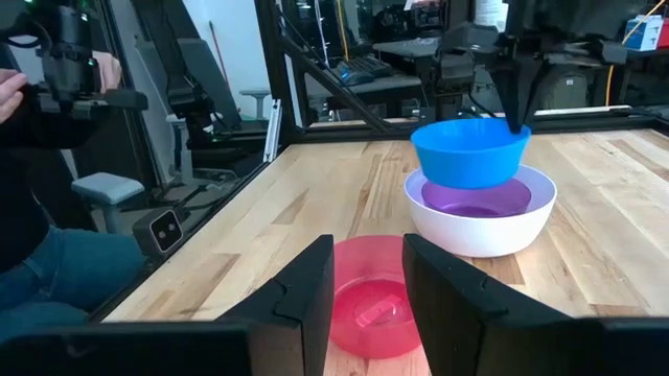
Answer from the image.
Which way must the camera pan, left or right, for the purple bowl located at (498, 202) to leave the frame without ever passing the middle? Answer in JSON. -> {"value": "left"}
If an object sitting exactly at the photo's centre swapped places with the blue bowl located at (484, 157), which way would that object move, right or left? Answer in JSON. -> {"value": "right"}
